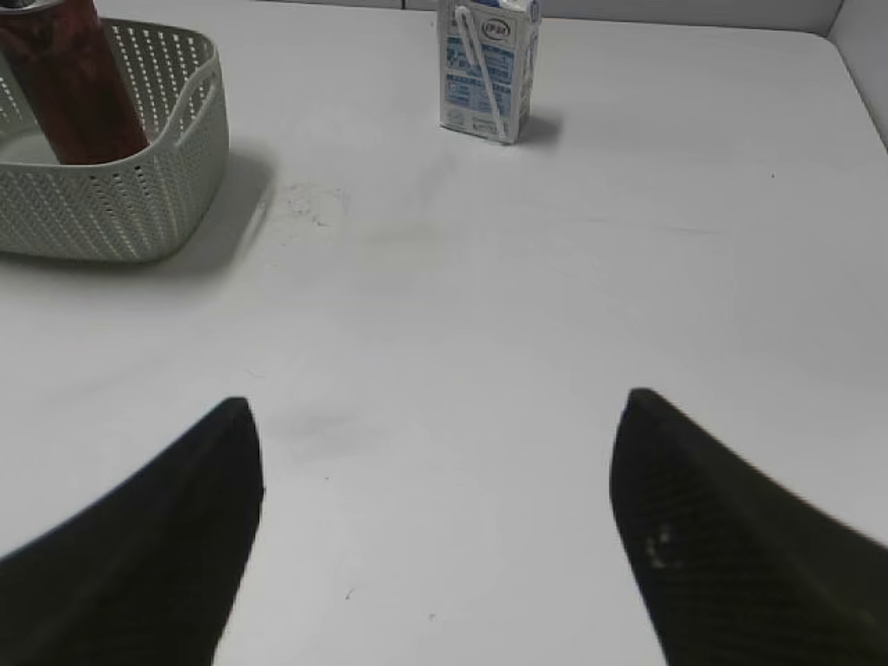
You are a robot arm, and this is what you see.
the basket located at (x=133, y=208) left-right relation to gripper:
left
hand move to the red can (cm; positive means right and up and forward):
(-19.5, 5.0, 28.5)
